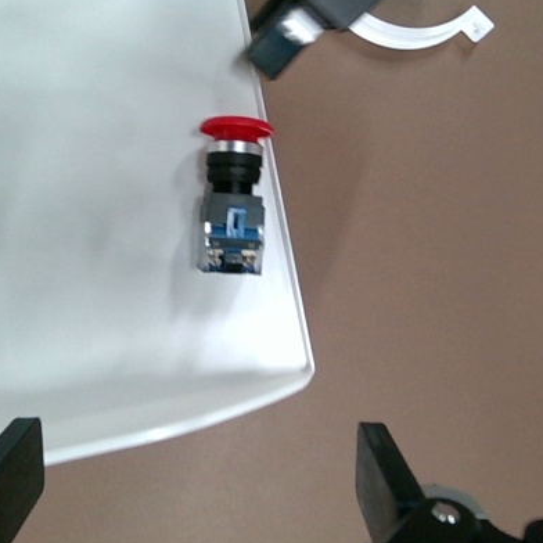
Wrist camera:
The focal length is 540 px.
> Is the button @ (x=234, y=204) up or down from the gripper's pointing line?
up
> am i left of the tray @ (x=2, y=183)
nope
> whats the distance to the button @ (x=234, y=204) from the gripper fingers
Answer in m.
roughly 0.126 meters
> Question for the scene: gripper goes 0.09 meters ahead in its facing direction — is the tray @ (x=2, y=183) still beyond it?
yep
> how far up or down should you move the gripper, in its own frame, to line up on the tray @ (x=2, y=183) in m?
0.075 meters up
